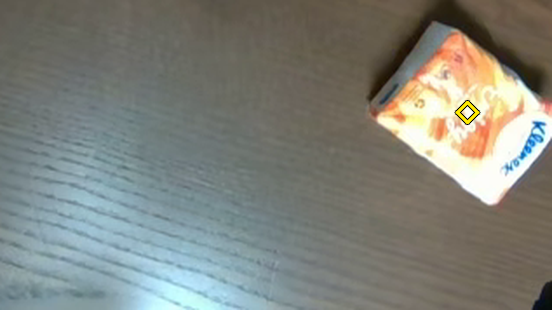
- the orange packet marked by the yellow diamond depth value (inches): 10
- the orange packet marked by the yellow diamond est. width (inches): 2
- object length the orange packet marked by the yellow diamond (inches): 3
